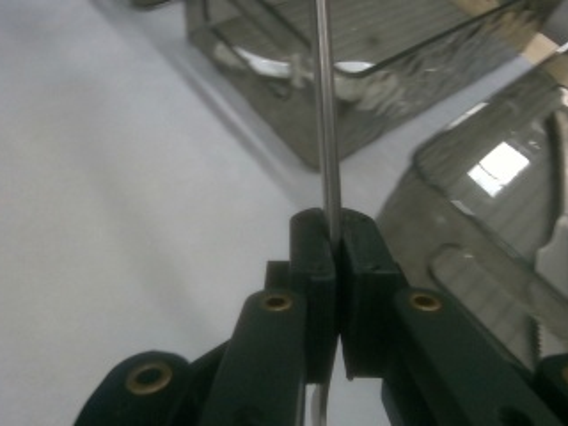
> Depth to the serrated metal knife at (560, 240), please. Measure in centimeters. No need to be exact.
Close to 24 centimeters.
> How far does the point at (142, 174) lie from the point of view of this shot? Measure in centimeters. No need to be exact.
It's roughly 22 centimeters from the lens.
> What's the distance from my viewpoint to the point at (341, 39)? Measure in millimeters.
304 millimeters from the camera.
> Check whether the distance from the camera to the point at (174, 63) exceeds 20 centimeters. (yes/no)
Yes
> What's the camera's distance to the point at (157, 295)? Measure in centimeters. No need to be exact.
Somewhere near 19 centimeters.
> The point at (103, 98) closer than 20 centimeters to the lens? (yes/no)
No
